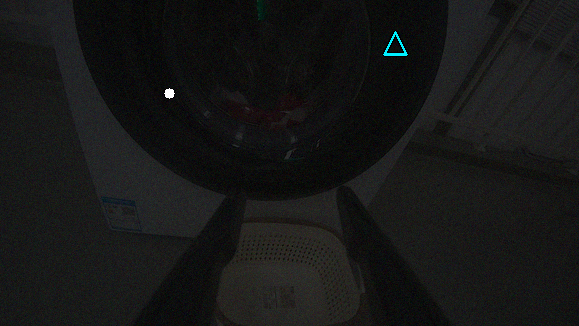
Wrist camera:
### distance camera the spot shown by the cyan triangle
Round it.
About 0.29 m

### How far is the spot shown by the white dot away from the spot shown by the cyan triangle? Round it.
About 0.31 m

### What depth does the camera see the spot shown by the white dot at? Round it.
About 0.32 m

